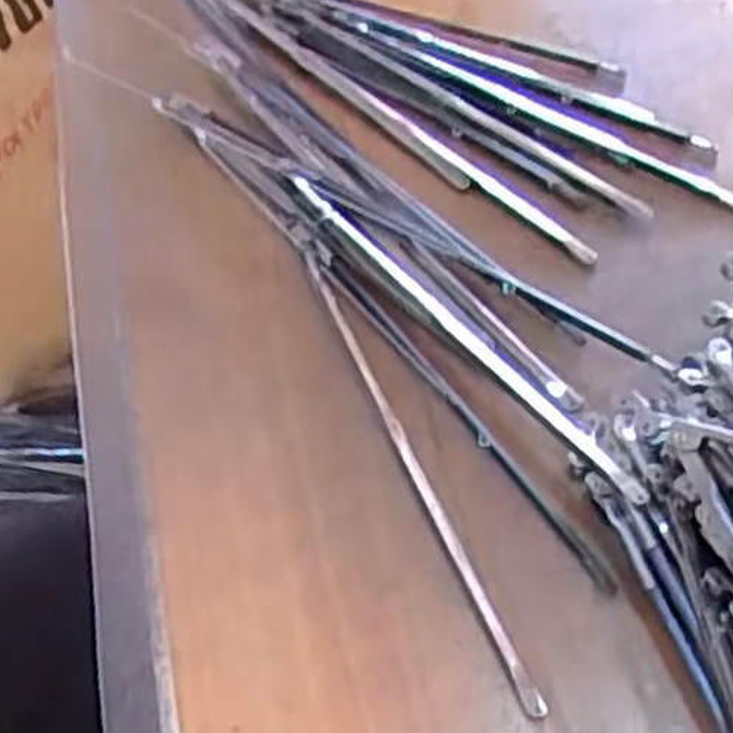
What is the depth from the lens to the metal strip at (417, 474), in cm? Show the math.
Edges: (309, 255), (540, 720)
Actual span across the line of sight ≈ 14.4 cm
Span in pixels = √((540 − 309)² + (720 − 255)²) = 519 px
Focal length ≈ 1060 px
Distance = focal length × actual span / span in pixels = 1060 × 14.4 / 519 = 29.4 cm
